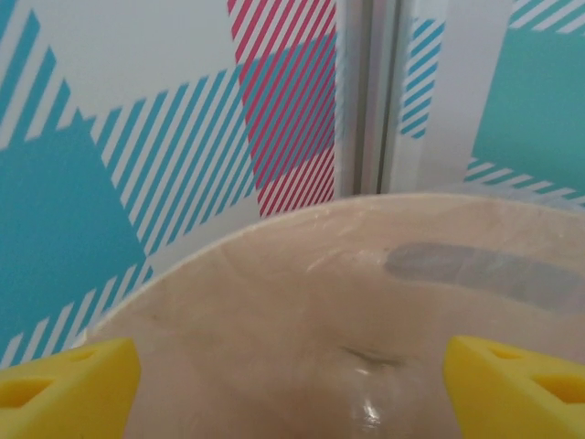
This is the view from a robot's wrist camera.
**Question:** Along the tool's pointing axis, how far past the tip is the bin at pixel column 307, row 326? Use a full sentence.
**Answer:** Along the tool axis, the bin at pixel column 307, row 326 sits beyond the tool tip by 7.6 cm.

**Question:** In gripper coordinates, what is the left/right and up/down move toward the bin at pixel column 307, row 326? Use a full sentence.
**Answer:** Aligning the claw with the bin at pixel column 307, row 326 in the tool frame takes 1.0 cm right and 5.9 cm down.

